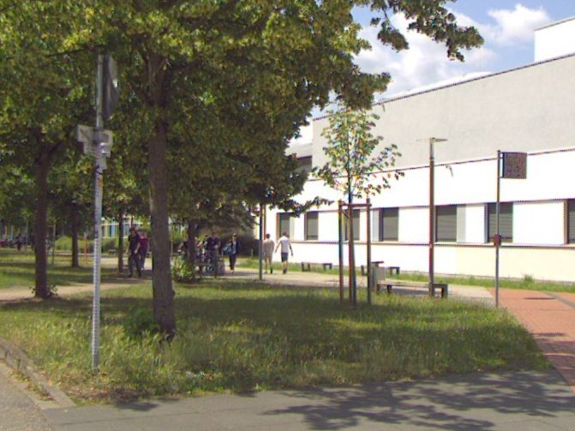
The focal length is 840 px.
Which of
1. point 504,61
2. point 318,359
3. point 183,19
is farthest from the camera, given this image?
point 504,61

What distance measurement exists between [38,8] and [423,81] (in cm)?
3314

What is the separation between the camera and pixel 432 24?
32.7 feet

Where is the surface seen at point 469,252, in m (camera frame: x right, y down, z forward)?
(7.05, 1.39, 33.94)

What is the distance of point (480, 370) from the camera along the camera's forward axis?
8295 millimetres

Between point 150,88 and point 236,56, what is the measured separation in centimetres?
105

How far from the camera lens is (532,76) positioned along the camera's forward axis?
34.0m

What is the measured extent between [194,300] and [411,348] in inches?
273

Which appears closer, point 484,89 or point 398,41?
point 398,41

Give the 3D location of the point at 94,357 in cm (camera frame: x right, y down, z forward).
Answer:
(-177, 125, 761)

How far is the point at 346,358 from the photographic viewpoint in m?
8.67

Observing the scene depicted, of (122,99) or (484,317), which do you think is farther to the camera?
(484,317)

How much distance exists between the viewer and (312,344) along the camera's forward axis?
1001 cm

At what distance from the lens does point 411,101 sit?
41.0 m

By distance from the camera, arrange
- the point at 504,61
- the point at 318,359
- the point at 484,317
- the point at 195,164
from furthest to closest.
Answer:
the point at 504,61
the point at 195,164
the point at 484,317
the point at 318,359

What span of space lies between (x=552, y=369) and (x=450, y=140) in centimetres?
3073

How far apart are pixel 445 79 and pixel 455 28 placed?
97.4 ft

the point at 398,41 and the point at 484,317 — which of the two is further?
the point at 484,317

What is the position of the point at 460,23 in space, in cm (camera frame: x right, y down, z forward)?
(196, -211, 991)

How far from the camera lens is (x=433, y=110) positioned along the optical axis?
39.5 meters

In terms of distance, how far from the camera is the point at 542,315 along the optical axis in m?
14.5

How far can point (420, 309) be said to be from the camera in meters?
14.3

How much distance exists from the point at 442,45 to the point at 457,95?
2897 cm
